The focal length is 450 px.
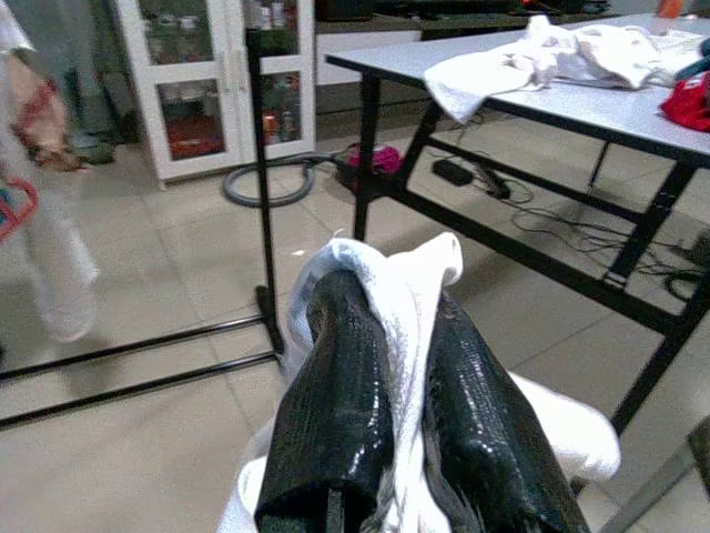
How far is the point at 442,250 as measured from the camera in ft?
0.275

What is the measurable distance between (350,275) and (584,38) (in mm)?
743

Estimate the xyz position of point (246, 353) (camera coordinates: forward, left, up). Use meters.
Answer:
(1.082, 0.258, -0.221)

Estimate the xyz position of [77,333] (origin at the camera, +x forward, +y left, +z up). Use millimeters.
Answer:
(808, 500, -129)

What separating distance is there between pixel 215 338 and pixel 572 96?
36.54 inches

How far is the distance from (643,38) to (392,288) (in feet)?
2.676

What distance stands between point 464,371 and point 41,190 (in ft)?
2.516

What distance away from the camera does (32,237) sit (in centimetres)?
70.5

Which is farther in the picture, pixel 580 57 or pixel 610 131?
pixel 580 57

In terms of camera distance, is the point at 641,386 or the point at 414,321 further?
the point at 641,386

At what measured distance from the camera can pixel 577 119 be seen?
1.697ft

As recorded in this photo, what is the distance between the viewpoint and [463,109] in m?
0.604

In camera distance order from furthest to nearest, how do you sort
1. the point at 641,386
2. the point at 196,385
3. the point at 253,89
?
the point at 196,385, the point at 253,89, the point at 641,386

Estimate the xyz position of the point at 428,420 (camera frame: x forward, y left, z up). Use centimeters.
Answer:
(6.3, -1.1, -2.2)

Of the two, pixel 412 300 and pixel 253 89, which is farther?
pixel 253 89

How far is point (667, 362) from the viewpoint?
59.9 cm

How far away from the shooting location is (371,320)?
0.070 metres

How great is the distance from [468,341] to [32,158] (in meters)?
0.715

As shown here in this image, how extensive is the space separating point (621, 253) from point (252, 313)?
0.872 m

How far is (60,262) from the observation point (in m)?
0.746

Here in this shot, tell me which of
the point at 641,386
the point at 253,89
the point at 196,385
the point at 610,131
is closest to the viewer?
the point at 610,131

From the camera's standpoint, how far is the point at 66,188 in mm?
676

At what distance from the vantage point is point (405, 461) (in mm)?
62
